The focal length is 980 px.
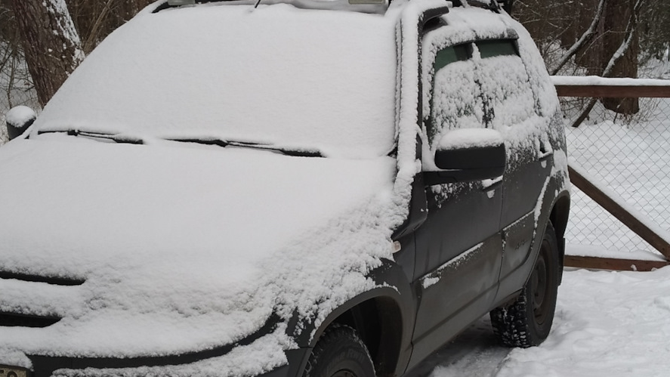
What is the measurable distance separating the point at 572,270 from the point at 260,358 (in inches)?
207

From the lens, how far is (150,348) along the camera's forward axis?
2.74m

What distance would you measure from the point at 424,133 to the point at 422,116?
81 millimetres

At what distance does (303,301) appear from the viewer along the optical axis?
9.85 feet

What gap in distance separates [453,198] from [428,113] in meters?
0.38

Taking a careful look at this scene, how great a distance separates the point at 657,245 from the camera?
298 inches

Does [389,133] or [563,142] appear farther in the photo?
[563,142]

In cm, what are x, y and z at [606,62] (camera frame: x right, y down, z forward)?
(471, -219, 1723)

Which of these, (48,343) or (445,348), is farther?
(445,348)

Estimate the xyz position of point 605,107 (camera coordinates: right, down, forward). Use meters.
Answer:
(4.78, -1.42, 17.51)

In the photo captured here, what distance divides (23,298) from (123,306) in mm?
317

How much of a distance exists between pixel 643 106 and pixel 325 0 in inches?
567

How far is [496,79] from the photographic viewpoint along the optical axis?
502cm

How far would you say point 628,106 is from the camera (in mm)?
16774

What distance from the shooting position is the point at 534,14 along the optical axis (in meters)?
17.0

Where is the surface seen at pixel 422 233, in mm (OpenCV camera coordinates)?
(342, 178, 3842)

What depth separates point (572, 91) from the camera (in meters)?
7.58

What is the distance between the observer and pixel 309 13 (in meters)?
4.32

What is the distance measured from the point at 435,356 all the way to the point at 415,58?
210cm

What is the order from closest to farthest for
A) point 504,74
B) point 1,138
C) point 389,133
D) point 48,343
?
point 48,343, point 389,133, point 504,74, point 1,138

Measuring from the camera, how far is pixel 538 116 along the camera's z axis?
18.4ft

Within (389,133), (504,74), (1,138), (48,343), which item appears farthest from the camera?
(1,138)

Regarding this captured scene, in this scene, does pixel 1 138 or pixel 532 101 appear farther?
pixel 1 138
